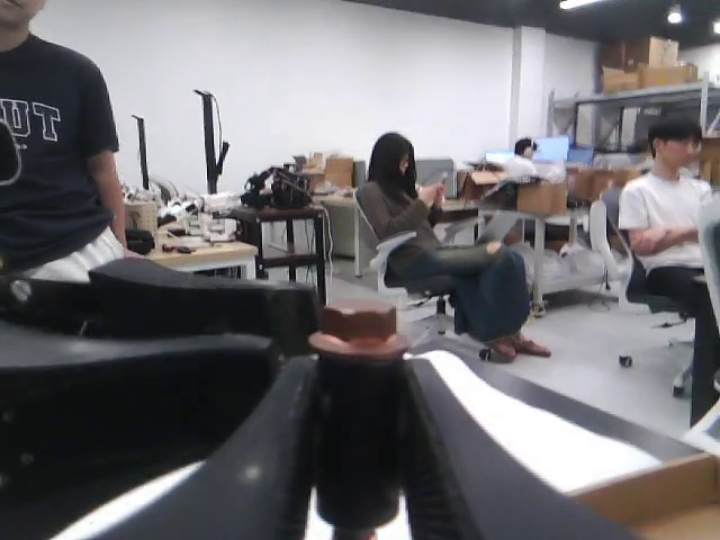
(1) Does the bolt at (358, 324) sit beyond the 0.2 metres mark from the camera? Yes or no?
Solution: no
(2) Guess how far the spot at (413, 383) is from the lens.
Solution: It's 10.2 centimetres away.
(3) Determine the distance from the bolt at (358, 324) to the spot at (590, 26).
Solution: Best guess: 582.8 centimetres.
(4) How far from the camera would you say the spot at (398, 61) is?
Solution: About 452.2 centimetres.
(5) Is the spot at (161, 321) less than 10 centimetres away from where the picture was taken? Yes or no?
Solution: no
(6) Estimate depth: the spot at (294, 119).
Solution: Estimated at 420.8 centimetres.
